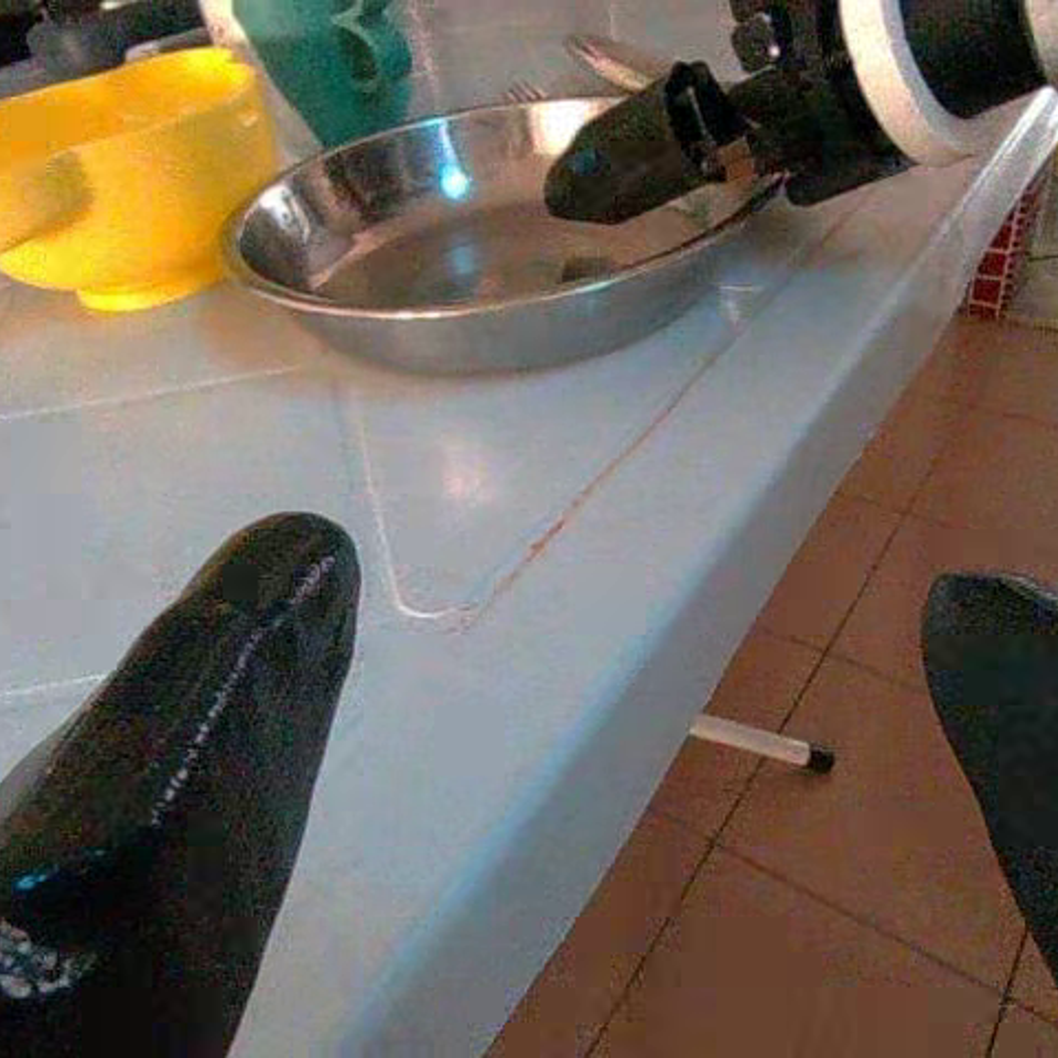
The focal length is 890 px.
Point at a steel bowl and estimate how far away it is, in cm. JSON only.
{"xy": [411, 243], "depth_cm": 30.6}
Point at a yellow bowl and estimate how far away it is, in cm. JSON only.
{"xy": [98, 186], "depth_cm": 26.0}
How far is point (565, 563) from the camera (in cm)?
17.7
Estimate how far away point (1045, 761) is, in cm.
7.9
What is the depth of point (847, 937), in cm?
84.0
